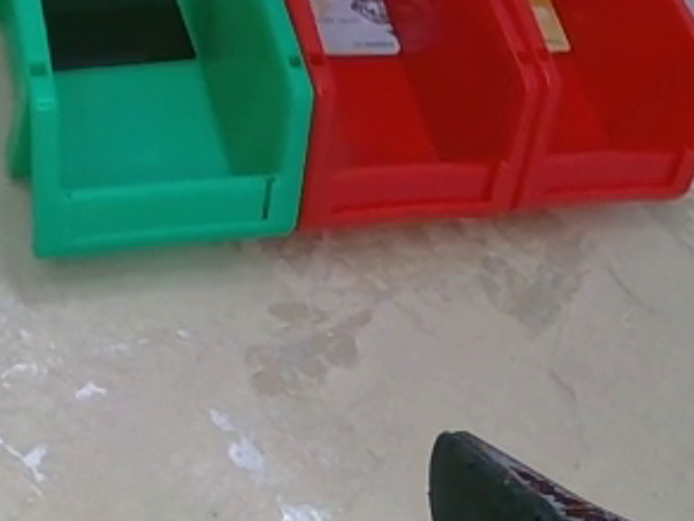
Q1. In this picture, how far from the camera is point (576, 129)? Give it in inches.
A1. About 22.6 inches

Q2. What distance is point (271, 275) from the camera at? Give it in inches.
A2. About 17.5 inches

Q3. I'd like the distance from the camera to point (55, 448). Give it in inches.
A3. About 14.4 inches

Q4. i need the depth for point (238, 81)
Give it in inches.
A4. About 17.4 inches

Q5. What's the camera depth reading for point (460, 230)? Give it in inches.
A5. About 19.9 inches

